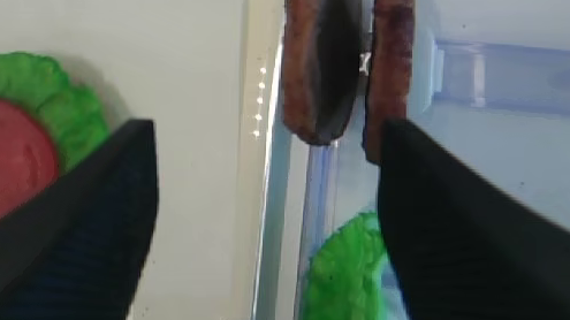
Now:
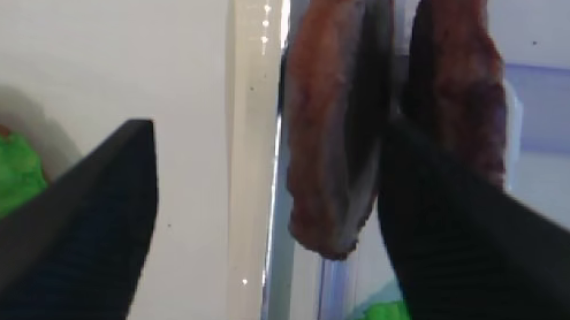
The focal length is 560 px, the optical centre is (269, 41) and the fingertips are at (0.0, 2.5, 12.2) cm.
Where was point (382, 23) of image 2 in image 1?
out of view
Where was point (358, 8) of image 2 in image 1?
out of view
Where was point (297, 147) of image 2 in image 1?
[287, 53]
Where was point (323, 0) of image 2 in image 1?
out of view
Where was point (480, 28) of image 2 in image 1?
out of view
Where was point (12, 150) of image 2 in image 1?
[81, 97]
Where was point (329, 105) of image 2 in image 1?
[308, 22]
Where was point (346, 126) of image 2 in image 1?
[319, 41]
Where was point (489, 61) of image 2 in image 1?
out of view
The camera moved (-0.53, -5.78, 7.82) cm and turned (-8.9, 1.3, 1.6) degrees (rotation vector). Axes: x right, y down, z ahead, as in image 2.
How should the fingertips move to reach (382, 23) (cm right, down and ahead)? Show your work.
Match in image 1: out of view, so can't triangulate
Depth by eye ~ 18.7 cm
Right of the camera = (x - centre x) * depth / focal length = (382 - 269) * 18.7 / 560 = 3.8 cm
Down from the camera = (y - centre y) * depth / focal length = (23 - 41) * 18.7 / 560 = -0.6 cm
From the fingertips = (right, down, depth) - fingertips = (3.8, -0.6, 18.7) - (0.0, 2.5, 12.2) = (3.8, -3.1, 6.5) cm
Is that point where the fingertips would close? no
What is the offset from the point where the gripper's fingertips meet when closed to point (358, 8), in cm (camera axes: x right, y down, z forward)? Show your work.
Match in image 1: out of view, so can't triangulate
Depth by eye ~ 15.3 cm
Right of the camera = (x - centre x) * depth / focal length = (358 - 269) * 15.3 / 560 = 2.4 cm
Down from the camera = (y - centre y) * depth / focal length = (8 - 41) * 15.3 / 560 = -0.9 cm
From the fingertips = (right, down, depth) - fingertips = (2.4, -0.9, 15.3) - (0.0, 2.5, 12.2) = (2.4, -3.4, 3.1) cm
Is that point where the fingertips would close? no
